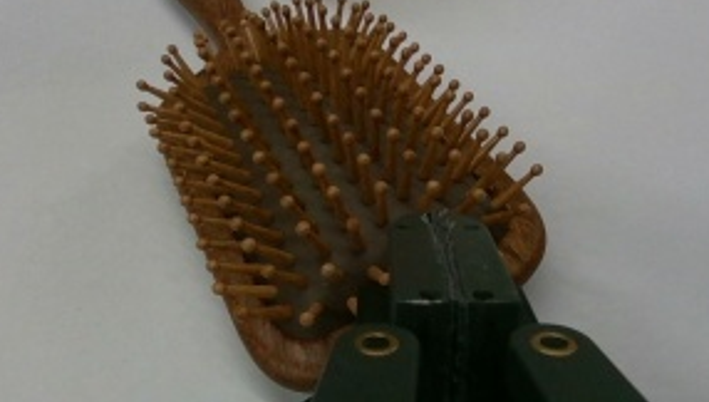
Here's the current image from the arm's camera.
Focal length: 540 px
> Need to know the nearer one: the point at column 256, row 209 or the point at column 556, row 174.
The point at column 256, row 209.
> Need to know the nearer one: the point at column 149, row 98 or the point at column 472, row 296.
The point at column 472, row 296.
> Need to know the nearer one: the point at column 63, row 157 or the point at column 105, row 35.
The point at column 63, row 157.
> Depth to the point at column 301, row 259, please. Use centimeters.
11.5 centimetres.
